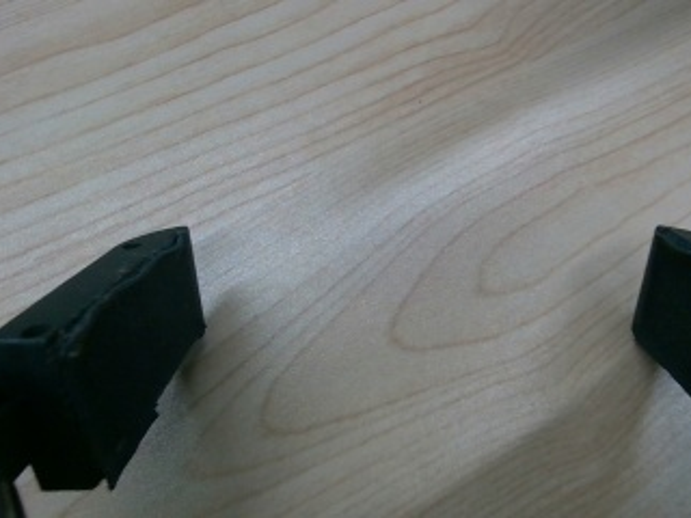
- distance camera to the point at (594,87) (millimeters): 122
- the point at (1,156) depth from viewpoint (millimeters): 127
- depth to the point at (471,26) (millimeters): 134
